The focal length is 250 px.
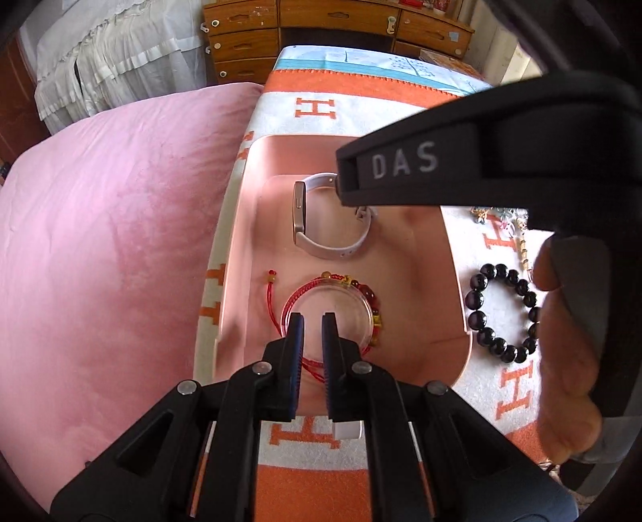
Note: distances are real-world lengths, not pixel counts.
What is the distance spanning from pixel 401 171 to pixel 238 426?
0.073 m

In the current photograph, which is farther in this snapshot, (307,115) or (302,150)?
(307,115)

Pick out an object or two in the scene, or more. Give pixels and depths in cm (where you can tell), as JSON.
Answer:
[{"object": "pale strap", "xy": [328, 251], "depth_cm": 16.6}, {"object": "pink tray", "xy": [240, 241], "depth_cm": 14.2}, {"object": "clear bangle", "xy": [370, 318]}, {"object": "black bead bracelet", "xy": [476, 318]}]

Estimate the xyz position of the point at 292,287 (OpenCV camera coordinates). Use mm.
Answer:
(-15, 24, 165)

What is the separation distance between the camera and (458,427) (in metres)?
0.047

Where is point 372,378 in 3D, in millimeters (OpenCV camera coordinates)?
(19, 41, 72)

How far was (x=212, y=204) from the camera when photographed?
35.2cm

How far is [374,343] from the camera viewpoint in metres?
0.149

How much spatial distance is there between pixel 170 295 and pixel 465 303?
0.341m

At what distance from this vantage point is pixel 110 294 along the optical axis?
283mm

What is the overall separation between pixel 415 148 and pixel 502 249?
0.690 feet

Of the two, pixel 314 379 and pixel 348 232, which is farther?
pixel 348 232

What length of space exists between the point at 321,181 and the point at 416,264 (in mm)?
98

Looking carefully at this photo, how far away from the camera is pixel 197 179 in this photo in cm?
37.2

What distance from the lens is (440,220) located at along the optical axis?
14.0 centimetres

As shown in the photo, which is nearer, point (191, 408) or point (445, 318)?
point (191, 408)

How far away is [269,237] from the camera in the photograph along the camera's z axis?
0.179 meters

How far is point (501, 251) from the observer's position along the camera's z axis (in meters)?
0.182
